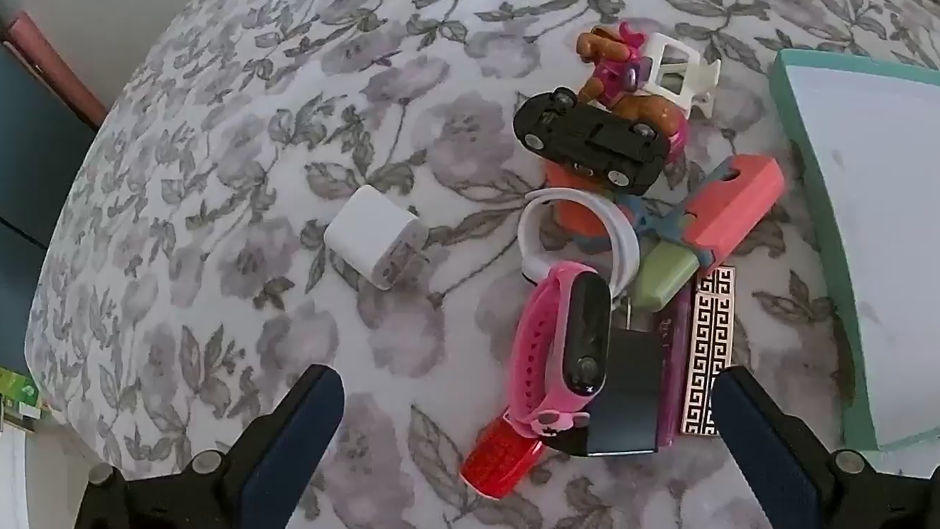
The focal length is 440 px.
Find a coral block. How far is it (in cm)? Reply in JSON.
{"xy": [731, 198], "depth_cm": 18.5}
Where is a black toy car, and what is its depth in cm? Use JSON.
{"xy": [591, 136], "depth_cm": 19.6}
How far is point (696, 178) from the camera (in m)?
0.228
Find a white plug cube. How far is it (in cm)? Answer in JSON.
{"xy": [377, 235], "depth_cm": 21.7}
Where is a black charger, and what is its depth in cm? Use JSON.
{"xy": [625, 394], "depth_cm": 15.7}
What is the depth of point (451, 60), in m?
0.299
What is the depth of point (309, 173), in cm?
27.9
